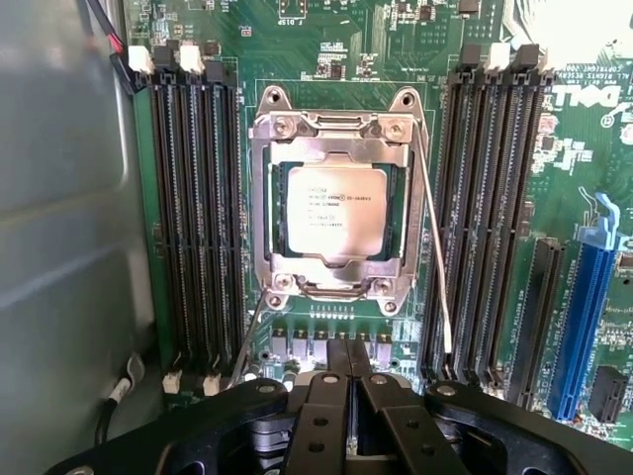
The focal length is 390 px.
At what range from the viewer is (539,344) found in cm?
17.9

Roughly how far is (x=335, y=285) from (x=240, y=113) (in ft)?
0.29

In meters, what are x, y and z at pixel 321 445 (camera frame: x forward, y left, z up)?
(0.075, -0.001, -0.040)

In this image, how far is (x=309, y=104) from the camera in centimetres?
16.5

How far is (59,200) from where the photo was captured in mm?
134

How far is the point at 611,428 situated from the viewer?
199 mm

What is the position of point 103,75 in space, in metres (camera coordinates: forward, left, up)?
(0.153, 0.085, 0.066)

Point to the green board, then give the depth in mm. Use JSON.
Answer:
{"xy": [346, 49], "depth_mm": 158}

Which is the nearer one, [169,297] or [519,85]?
[519,85]

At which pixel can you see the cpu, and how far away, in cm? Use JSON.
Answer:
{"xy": [333, 210], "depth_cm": 16.9}

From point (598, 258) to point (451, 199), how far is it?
67mm

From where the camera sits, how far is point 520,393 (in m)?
0.19

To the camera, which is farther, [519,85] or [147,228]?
[147,228]

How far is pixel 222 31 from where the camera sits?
15.9cm

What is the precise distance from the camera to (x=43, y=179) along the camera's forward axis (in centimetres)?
12.6

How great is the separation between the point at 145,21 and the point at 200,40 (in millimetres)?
24

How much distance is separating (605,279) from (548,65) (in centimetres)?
9.4

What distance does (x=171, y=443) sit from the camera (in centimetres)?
7.7
